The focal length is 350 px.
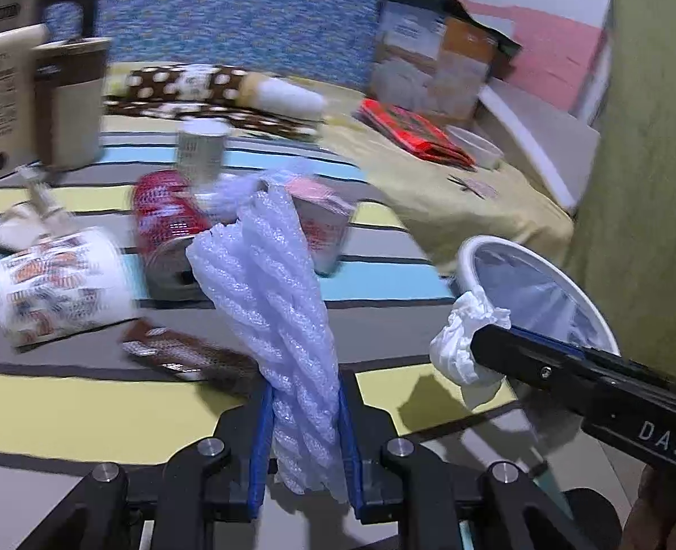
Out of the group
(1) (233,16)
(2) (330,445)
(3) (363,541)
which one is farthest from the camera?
(1) (233,16)

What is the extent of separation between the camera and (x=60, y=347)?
14.2 centimetres

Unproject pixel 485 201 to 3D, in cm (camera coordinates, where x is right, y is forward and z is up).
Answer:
(37.0, 80.3, 18.4)

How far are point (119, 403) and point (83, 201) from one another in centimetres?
20.4

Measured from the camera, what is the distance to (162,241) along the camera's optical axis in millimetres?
171

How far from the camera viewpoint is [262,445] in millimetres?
79

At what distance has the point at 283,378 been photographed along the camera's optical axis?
0.334 ft

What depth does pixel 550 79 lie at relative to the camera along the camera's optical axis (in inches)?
41.05

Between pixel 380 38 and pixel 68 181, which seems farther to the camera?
pixel 380 38

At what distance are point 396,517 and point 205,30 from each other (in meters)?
1.51

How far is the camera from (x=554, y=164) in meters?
1.03

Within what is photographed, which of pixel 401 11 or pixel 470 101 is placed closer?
pixel 401 11

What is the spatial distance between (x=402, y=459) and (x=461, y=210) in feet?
2.40

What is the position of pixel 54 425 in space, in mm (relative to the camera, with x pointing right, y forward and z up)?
(-131, 111, -70)

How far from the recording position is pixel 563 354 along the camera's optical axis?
11.0 cm

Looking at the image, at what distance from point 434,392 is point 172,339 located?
15.7 centimetres

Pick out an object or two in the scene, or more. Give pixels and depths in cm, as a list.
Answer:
- cardboard box [436,57]: 104.3 cm
- printed cup [62,289]: 14.1 cm
- small carton [320,221]: 23.9 cm
- white bin [595,312]: 37.1 cm
- dotted brown cloth roll [210,91]: 64.8 cm
- brown wrapper [187,355]: 16.2 cm

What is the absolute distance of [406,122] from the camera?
1.03 metres
